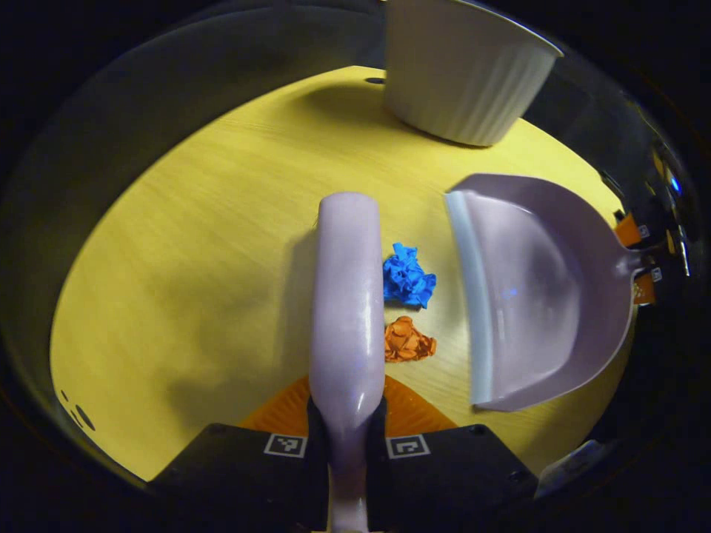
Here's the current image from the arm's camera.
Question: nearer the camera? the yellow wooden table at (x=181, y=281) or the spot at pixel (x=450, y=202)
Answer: The yellow wooden table at (x=181, y=281).

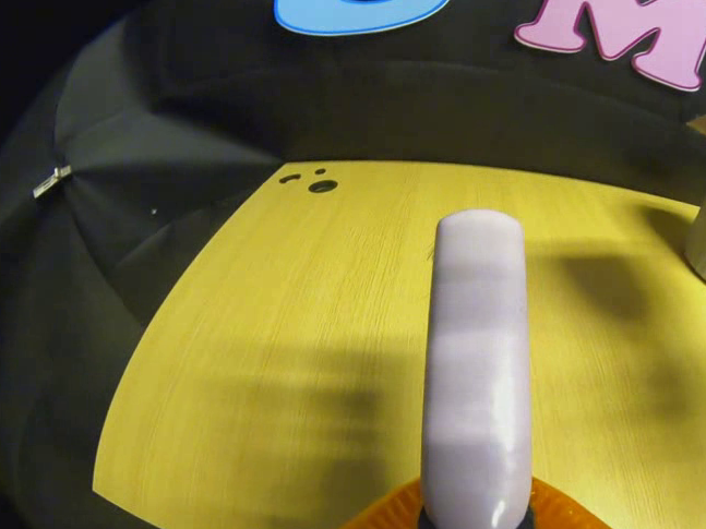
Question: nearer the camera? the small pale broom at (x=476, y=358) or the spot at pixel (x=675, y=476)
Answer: The small pale broom at (x=476, y=358).

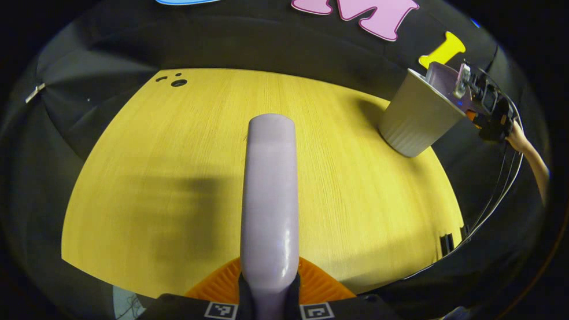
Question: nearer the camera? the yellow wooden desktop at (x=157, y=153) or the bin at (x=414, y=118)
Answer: The yellow wooden desktop.

